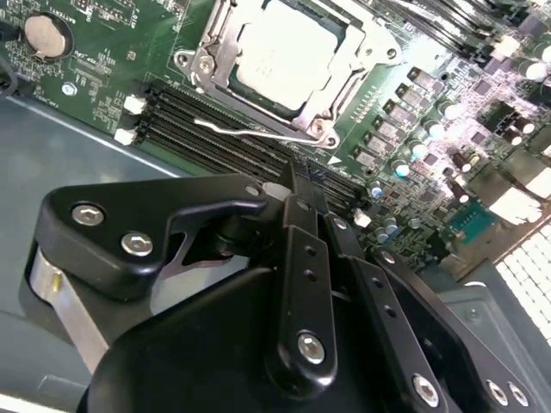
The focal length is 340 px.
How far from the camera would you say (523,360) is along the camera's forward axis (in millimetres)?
160

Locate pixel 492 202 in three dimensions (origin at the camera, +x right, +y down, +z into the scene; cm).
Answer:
(12.2, -0.1, 18.9)

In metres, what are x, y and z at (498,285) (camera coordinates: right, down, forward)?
(0.128, 0.046, 0.193)

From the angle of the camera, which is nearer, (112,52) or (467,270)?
(112,52)

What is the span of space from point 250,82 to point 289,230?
10.9cm

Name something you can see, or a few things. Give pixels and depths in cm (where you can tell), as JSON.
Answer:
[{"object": "cpu", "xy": [284, 53], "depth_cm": 17.0}, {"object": "thin wire lever", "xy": [250, 131]}]

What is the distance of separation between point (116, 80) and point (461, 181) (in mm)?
213

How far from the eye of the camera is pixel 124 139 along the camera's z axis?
0.189 metres

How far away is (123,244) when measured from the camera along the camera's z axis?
0.070 m

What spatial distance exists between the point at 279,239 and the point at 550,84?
7.01 inches

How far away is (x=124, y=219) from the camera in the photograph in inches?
2.98

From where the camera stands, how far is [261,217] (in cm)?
11.1

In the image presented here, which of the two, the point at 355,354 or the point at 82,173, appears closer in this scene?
the point at 355,354

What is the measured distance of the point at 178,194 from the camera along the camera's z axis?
92 mm

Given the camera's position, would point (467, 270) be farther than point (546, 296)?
Yes

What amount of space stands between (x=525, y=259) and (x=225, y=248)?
0.172 meters

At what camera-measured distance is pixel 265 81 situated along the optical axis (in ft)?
0.583

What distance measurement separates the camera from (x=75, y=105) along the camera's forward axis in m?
0.198
